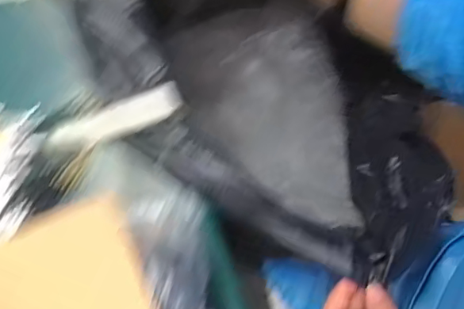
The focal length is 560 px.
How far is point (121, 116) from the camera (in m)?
0.42
